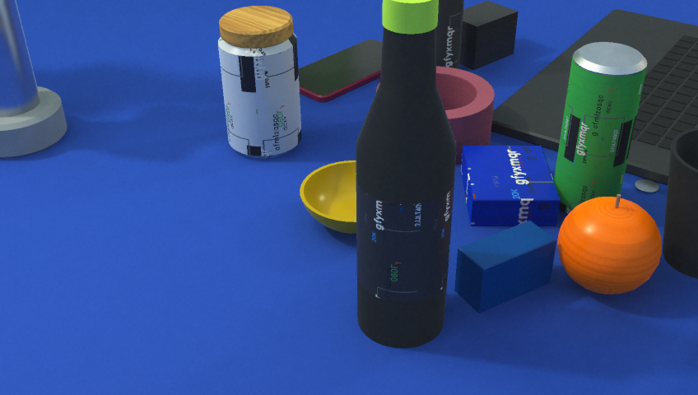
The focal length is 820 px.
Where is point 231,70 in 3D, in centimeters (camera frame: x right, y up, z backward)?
(-10.0, 10.8, -69.6)

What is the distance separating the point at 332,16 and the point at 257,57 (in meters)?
0.368

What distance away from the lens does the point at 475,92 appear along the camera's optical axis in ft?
2.465

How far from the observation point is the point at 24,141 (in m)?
0.740

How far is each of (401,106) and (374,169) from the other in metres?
0.041

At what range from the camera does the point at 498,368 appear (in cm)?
52.4

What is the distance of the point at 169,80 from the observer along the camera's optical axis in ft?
2.890

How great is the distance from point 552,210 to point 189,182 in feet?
1.007

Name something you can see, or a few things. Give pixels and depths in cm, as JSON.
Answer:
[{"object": "box", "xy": [509, 186], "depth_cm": 65.2}, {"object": "jar", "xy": [260, 81], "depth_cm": 69.4}]

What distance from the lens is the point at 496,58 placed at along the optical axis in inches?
35.82

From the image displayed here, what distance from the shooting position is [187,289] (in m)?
0.593

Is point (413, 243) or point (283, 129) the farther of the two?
point (283, 129)

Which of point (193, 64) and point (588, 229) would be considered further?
point (193, 64)

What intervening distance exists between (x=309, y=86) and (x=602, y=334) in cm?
41.7

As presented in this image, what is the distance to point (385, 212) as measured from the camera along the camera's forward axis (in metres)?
0.483

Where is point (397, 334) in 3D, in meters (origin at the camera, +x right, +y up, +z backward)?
(0.032, -0.089, -0.534)

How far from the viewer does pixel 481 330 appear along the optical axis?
0.554 metres

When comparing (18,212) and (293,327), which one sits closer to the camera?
(293,327)
